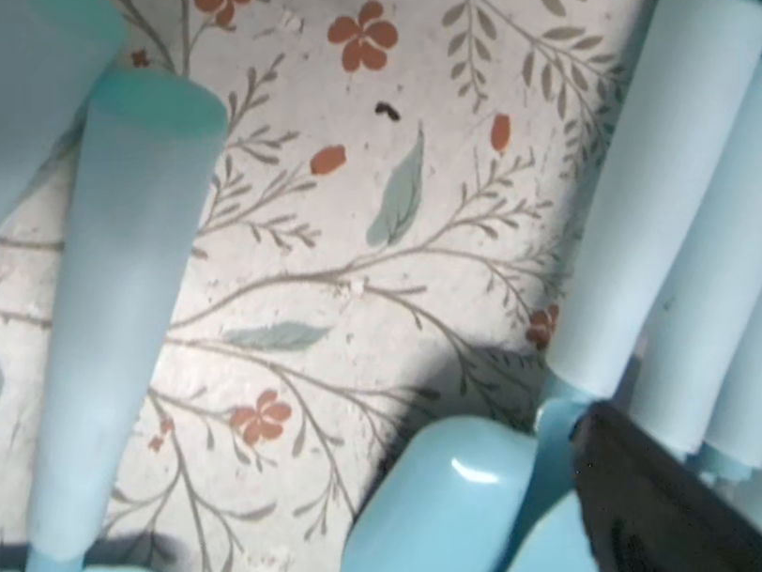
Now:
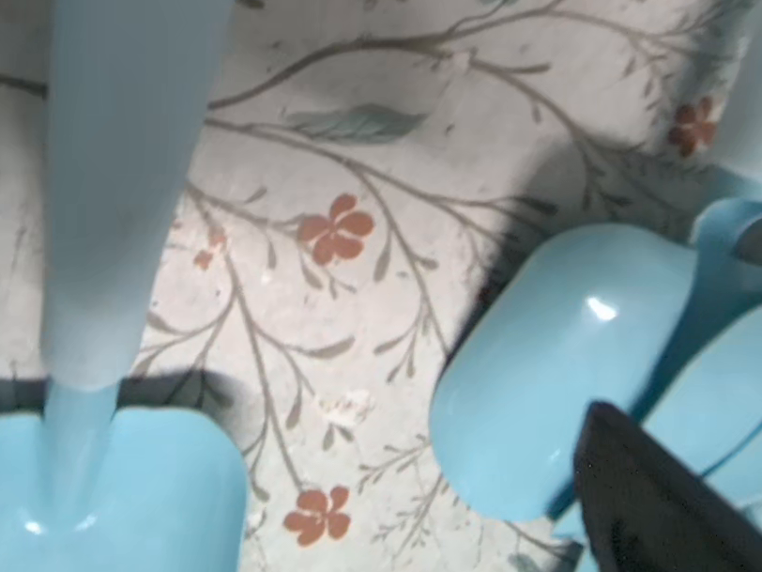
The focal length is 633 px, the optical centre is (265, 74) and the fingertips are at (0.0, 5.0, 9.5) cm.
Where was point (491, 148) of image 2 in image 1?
[383, 350]
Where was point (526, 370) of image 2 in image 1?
[414, 531]
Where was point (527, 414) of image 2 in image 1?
[418, 566]
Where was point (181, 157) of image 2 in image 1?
[139, 379]
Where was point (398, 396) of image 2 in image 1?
[313, 552]
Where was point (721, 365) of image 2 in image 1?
[559, 531]
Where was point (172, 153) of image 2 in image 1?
[132, 378]
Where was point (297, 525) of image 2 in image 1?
out of view
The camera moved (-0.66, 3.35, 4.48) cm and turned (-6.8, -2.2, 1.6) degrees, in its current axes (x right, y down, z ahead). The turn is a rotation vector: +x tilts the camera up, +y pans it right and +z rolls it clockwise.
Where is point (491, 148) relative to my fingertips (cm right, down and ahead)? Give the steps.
Match in image 1: (383, 350)
Lens distortion: small, but non-square pixels can throw off triangulation
Estimated depth ≈ 13.2 cm
Right of the camera = (x - centre x) * depth / focal length = (491 - 265) * 13.2 / 633 = 4.7 cm
Down from the camera = (y - centre y) * depth / focal length = (148 - 74) * 13.2 / 633 = 1.5 cm
From the fingertips = (right, down, depth) - fingertips = (4.7, 1.5, 13.2) - (0.0, 5.0, 9.5) = (4.7, -3.5, 3.7) cm
If I closed now, would that point be between the fingertips? no
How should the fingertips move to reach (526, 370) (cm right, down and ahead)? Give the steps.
Match in image 1: (414, 531)
Lens distortion: small
Corrected for the turn = (414, 531) rotated by (6.8, 2.2, -1.6) degrees = (439, 425)
Disparity in x = 439 - 526 = -87 px
Pixels from centre = 439 - 265 = 174 px
Depth = (focal length * move right - pixels from centre * move ahead) / disparity = (633 * (-0.66) - 174 * 4.48) / (-87) = (-417.78 - 779.52) / (-87) = -1197.3 / (-87) = 13.8 cm
Right of the camera ≈ 5.7 cm
Down from the camera ≈ 6.1 cm
From the fingertips = (right, down, depth) - fingertips = (5.7, 6.1, 13.8) - (0.0, 5.0, 9.5) = (5.7, 1.1, 4.3) cm
If I closed now, would that point be between the fingertips? no
